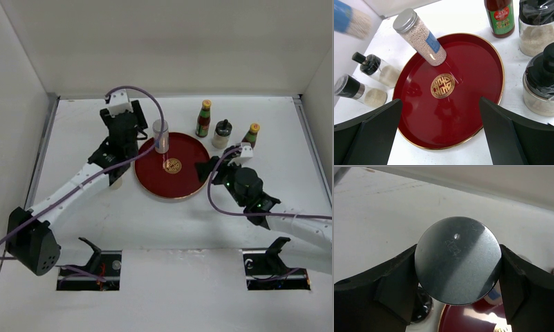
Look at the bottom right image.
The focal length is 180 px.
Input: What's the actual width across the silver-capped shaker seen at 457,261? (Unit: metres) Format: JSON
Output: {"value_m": 0.058}
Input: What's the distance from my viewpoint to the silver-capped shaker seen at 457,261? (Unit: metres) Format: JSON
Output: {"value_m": 0.121}
